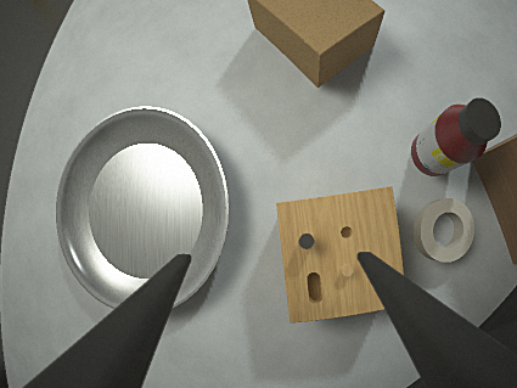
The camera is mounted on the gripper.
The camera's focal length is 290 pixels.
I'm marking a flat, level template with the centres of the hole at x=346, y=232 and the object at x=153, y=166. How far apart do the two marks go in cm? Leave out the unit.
19.3
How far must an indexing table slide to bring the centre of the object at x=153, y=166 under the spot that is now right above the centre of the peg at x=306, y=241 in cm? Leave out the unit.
16.6
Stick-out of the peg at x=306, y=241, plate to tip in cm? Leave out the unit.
1.5
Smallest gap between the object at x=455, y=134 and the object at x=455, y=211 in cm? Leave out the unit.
2.3
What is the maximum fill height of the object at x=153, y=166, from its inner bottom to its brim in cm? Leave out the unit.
2.4
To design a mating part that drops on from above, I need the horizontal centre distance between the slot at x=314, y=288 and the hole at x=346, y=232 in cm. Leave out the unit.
4.5
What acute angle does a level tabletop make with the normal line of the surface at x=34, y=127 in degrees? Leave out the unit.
90
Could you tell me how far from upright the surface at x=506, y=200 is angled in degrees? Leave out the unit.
0
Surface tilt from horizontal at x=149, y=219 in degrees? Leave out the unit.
0
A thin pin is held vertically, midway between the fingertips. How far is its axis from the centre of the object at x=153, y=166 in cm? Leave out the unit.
15.2
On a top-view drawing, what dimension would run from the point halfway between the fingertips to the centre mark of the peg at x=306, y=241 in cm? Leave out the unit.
1.6
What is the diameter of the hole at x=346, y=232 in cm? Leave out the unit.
0.8
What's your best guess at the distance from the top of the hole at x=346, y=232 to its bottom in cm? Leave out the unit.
0.7
